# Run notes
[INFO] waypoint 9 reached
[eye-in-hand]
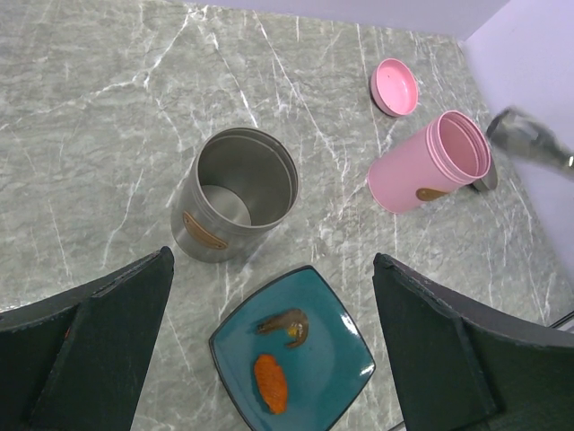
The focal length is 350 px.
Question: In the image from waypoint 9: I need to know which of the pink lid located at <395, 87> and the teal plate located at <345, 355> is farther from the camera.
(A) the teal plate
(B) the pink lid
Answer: B

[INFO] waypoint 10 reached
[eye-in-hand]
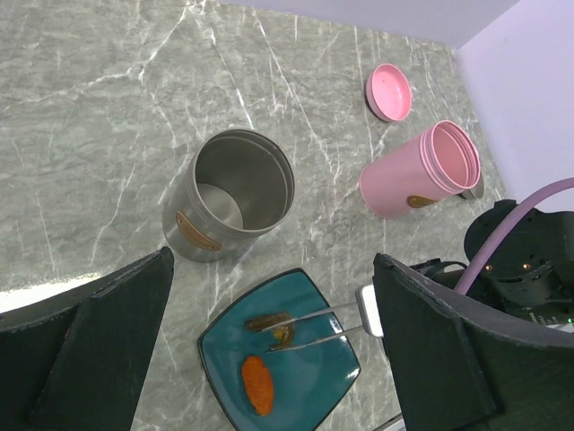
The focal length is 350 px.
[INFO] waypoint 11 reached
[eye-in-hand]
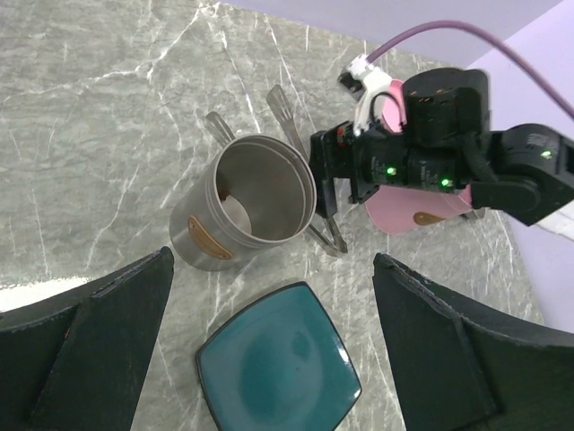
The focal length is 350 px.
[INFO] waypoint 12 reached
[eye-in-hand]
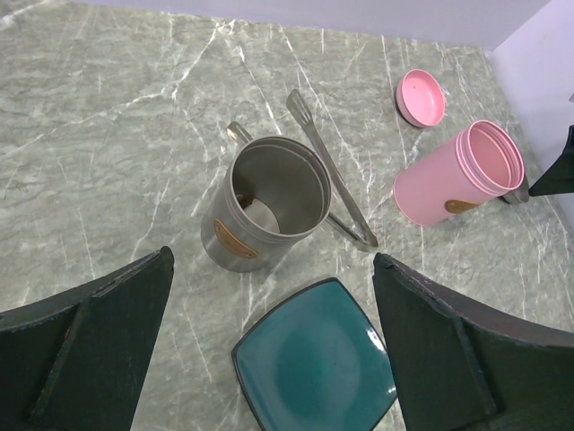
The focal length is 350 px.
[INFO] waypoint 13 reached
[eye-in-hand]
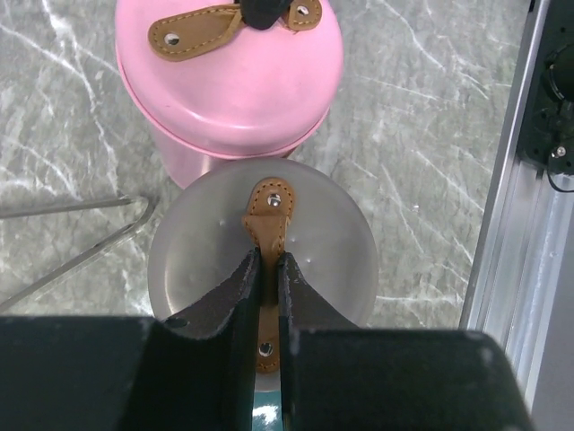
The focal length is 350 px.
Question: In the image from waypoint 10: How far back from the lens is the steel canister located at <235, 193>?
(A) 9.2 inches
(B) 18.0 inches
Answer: B

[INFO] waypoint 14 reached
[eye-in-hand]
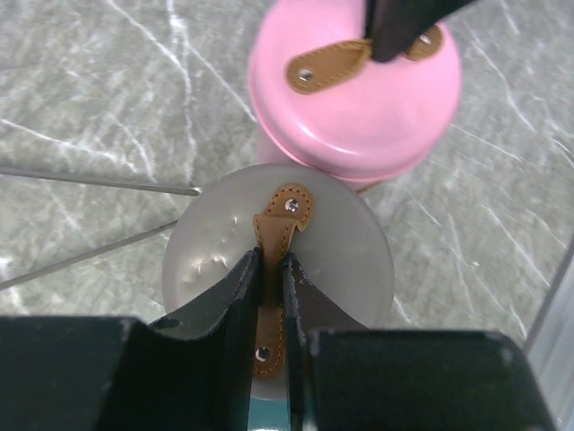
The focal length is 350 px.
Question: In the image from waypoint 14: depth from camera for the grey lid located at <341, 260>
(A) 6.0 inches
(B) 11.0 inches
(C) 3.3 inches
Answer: A

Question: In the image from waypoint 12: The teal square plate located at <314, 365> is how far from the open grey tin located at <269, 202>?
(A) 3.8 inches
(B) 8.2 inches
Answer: B

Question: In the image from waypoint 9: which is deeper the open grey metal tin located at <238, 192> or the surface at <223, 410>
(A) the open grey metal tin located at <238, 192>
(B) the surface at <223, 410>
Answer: A

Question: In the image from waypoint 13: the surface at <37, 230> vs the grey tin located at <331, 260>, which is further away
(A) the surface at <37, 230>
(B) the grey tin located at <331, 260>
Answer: A

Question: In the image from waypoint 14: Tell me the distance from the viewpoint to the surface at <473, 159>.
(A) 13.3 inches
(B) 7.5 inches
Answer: A

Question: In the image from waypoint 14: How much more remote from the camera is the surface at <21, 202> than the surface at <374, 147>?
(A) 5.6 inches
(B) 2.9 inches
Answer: A

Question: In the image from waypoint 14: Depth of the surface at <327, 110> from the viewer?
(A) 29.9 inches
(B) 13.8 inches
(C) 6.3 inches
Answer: C

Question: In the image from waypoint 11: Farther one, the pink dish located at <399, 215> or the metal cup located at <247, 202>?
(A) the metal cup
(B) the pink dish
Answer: B

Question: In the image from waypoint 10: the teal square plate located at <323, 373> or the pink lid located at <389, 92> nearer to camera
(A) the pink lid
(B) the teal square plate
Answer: B

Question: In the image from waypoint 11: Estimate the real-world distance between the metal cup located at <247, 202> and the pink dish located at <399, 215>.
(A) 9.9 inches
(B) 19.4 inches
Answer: A

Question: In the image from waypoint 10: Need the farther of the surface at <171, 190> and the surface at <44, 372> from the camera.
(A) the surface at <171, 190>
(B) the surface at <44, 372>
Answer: A

